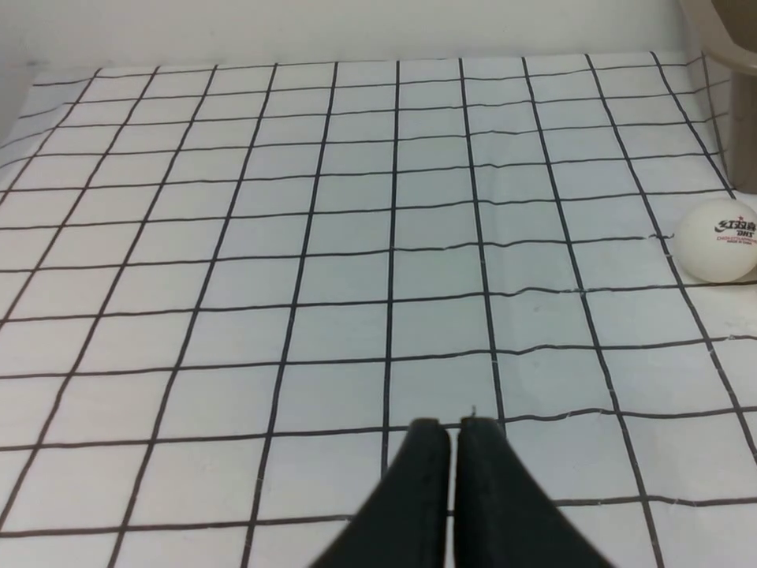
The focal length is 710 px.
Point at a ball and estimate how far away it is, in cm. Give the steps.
Pixel: (719, 233)
Edge pixels: (702, 279), (736, 200)
Size in the image = sqrt((736 - 702)**2 + (279 - 200)**2) = 86 px
Actual size ~ 3.9 cm
Depth = focal length * actual size / size in the image = 710 * 3.9 / 86 = 32.2 cm
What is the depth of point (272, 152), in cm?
45.2
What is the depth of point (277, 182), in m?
0.427
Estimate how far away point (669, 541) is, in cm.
24.4
